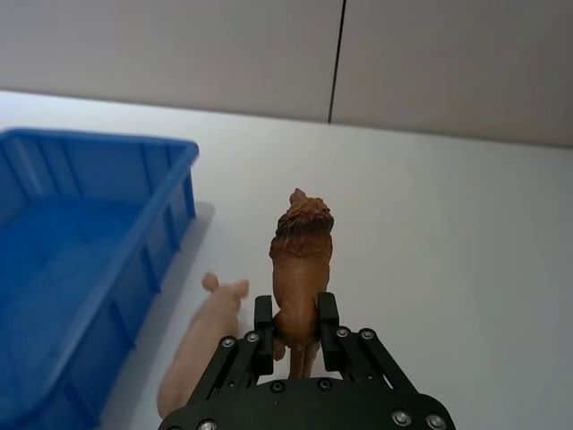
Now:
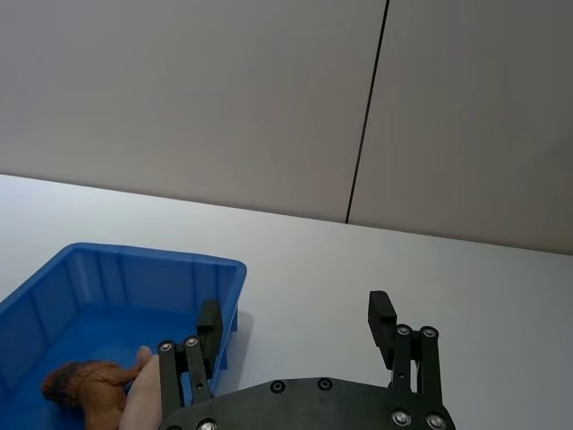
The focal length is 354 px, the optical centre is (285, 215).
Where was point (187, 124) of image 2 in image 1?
[148, 13]
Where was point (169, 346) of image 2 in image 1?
on the gripper
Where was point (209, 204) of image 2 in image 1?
[182, 109]
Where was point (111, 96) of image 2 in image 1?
out of view
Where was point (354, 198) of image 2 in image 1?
[336, 94]
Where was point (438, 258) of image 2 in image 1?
[425, 154]
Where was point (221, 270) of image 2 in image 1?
[172, 152]
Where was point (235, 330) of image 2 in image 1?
[192, 217]
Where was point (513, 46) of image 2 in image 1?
out of view
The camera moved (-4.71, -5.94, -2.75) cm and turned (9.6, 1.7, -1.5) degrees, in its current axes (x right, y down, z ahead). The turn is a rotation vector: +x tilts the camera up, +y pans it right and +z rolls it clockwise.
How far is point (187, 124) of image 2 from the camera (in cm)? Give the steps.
In image 1: (148, 13)
Lens distortion: small
Without the rotation = (148, 13) rotated by (-9.6, -1.7, 1.5) degrees = (151, 80)
Parallax in y = 80 - 124 = -44 px
Pixels from centre = 80 - 215 = -135 px
Depth = (focal length × move down - pixels from centre × move ahead) / parallax = (354 × (-5.94) - (-135) × (-2.75)) / (-44) = (-2102.76 - 371.25) / (-44) = -2474.01 / (-44) = 56.2 cm
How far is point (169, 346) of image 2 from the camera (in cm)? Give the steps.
In image 1: it moves with the camera, so can't triangulate
Estimated depth ≈ 13.9 cm
